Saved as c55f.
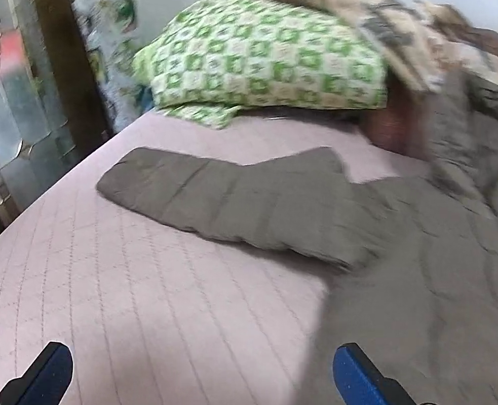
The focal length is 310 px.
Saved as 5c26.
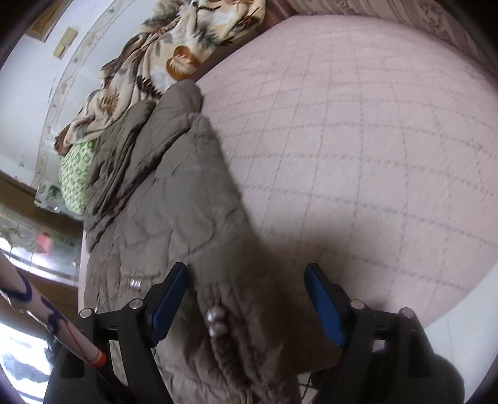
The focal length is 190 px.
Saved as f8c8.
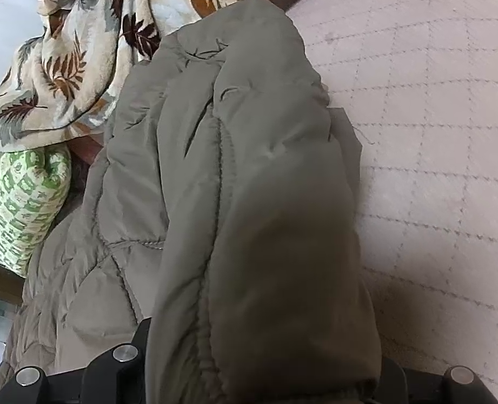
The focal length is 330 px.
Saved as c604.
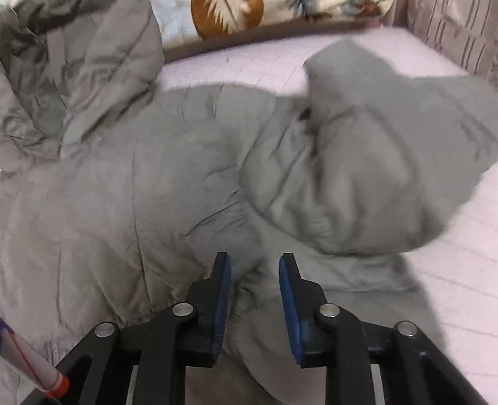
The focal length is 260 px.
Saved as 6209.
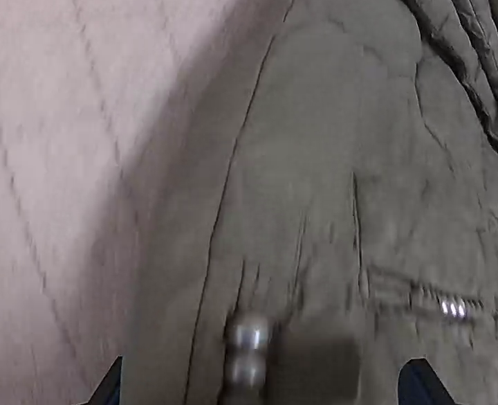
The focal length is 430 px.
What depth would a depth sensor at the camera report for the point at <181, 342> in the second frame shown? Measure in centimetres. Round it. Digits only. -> 10
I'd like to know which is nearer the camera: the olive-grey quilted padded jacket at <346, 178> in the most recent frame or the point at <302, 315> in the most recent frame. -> point at <302, 315> in the most recent frame
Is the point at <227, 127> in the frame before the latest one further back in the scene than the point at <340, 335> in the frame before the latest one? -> yes
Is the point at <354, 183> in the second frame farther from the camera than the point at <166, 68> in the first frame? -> no
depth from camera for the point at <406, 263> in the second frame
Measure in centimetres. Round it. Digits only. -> 8
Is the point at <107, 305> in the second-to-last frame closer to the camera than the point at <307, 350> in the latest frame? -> no
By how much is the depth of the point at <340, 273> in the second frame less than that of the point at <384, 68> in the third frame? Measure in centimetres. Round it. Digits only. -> 14
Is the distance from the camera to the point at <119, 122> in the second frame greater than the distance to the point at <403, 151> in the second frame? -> yes
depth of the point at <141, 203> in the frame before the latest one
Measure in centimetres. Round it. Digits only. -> 18
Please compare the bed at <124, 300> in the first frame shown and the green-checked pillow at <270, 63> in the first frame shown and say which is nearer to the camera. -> bed
